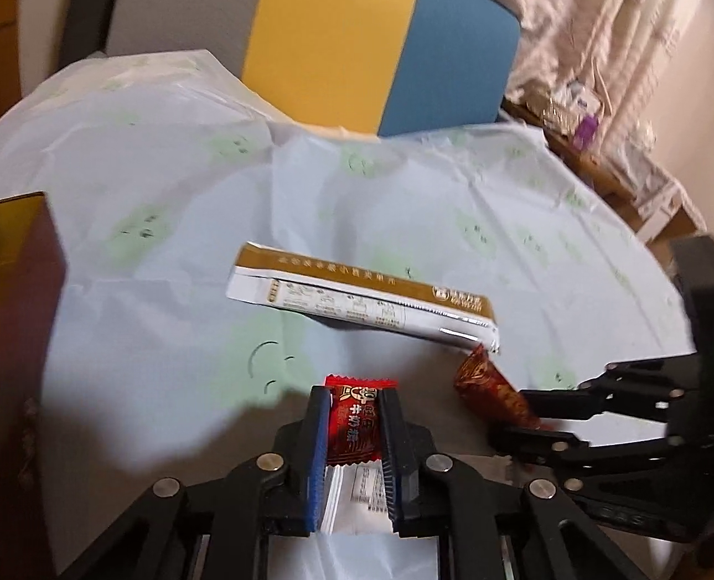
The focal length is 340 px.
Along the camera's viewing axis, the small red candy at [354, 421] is 0.114 m out.
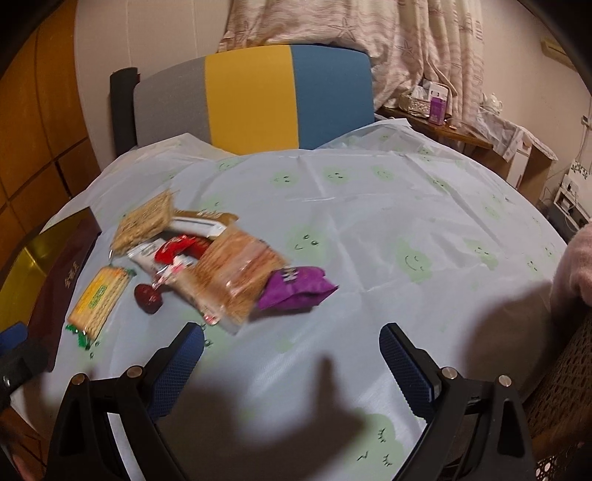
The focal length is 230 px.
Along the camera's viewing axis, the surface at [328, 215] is 0.286 m out.
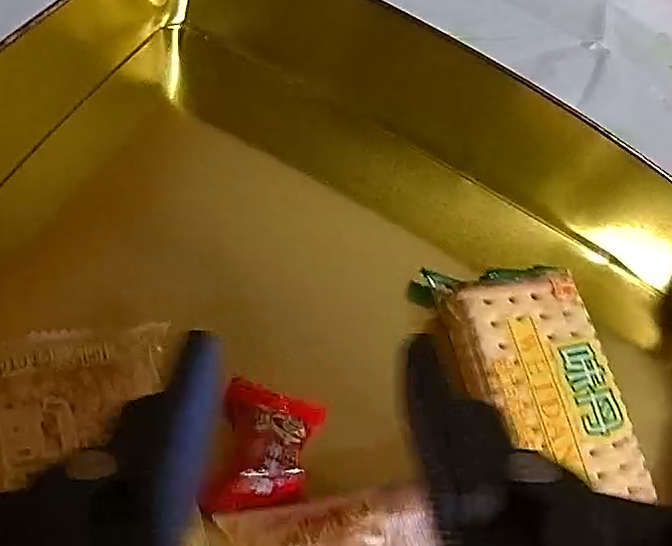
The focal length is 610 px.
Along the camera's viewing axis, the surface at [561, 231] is 0.239 m out.
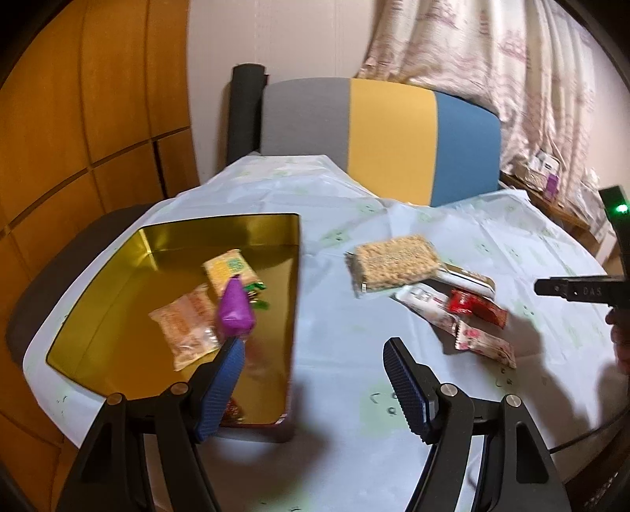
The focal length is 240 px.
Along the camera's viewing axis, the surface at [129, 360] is 0.197 m out.
